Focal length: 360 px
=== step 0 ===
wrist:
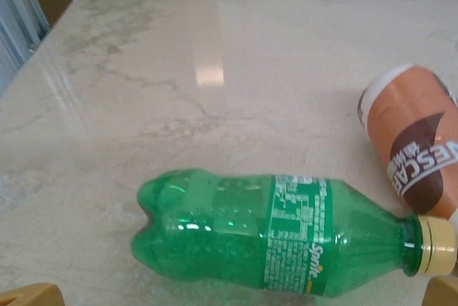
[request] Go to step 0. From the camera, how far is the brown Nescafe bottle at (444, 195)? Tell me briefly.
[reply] The brown Nescafe bottle at (444, 195) is at a depth of 19.3 cm.
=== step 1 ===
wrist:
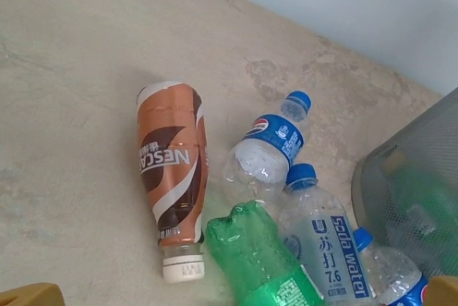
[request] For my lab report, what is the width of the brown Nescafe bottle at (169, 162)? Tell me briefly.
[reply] To fit around the brown Nescafe bottle at (169, 162), the fingers should spread 5.1 cm.
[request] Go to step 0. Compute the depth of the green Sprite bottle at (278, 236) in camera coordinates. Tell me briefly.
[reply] The green Sprite bottle at (278, 236) is at a depth of 16.5 cm.
